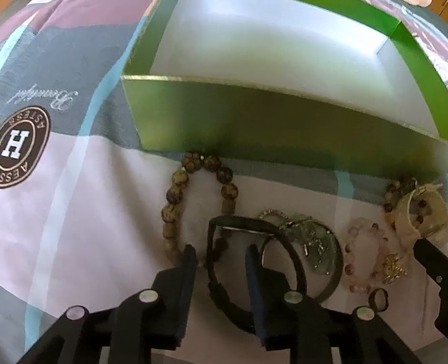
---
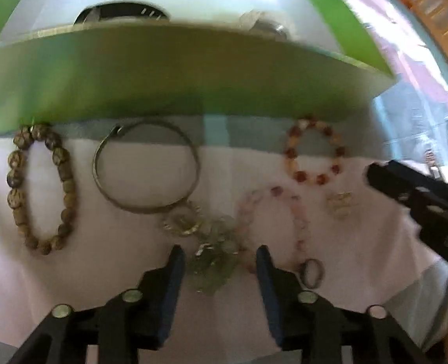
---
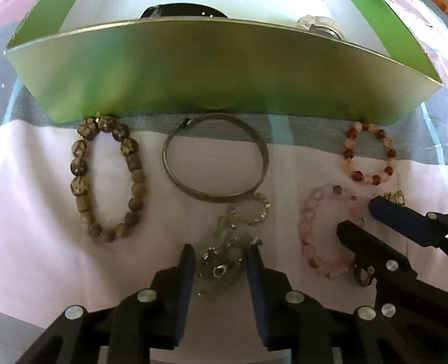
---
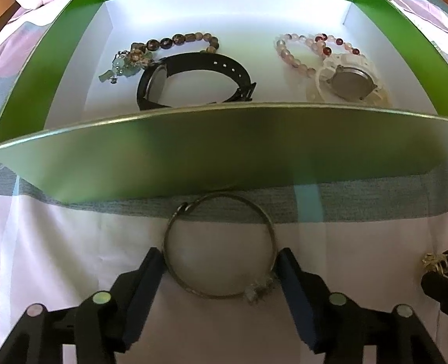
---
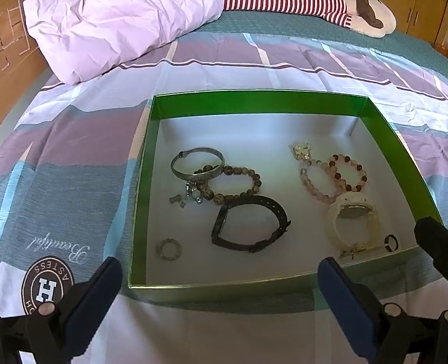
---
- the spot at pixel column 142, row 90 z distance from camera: 38.9 cm
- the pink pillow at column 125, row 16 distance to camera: 40.9 cm
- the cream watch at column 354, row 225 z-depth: 23.7 cm
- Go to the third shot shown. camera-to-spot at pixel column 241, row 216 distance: 13.4 cm
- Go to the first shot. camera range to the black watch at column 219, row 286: 13.4 cm
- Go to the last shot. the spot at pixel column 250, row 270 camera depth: 21.2 cm
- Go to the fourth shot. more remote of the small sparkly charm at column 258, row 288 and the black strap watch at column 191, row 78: the black strap watch
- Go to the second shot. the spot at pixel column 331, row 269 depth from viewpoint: 15.3 cm
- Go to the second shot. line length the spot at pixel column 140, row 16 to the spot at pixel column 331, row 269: 24.0 cm
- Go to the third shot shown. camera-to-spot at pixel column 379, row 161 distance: 16.6 cm
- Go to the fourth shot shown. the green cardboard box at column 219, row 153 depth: 9.5 cm
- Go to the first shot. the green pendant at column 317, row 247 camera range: 15.4 cm
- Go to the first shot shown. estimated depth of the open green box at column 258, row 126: 13.2 cm
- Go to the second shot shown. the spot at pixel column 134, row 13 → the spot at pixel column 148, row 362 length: 23.7 cm
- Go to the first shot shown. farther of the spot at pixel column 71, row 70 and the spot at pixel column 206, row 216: the spot at pixel column 71, row 70
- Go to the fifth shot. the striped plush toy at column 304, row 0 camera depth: 70.8 cm
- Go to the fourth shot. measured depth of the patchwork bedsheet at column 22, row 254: 11.5 cm
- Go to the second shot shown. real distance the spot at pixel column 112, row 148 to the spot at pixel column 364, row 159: 20.6 cm
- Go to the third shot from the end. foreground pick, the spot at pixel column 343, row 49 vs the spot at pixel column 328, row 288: the spot at pixel column 343, row 49
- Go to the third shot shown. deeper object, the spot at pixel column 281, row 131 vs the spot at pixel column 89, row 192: the spot at pixel column 281, row 131
